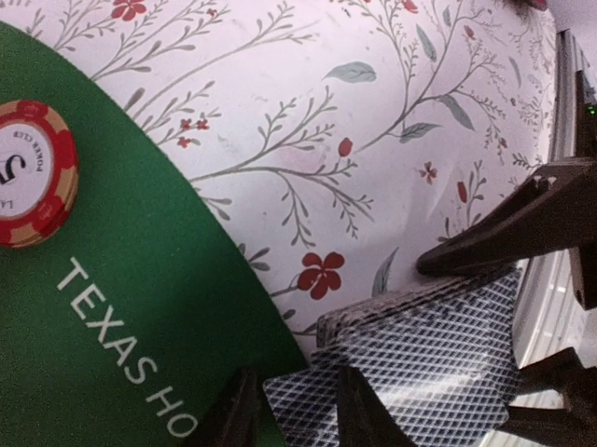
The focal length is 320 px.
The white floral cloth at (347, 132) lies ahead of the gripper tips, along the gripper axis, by 59 millimeters.
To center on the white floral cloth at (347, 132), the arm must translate right.
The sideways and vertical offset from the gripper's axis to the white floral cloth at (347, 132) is 19 millimeters right and 66 millimeters up.
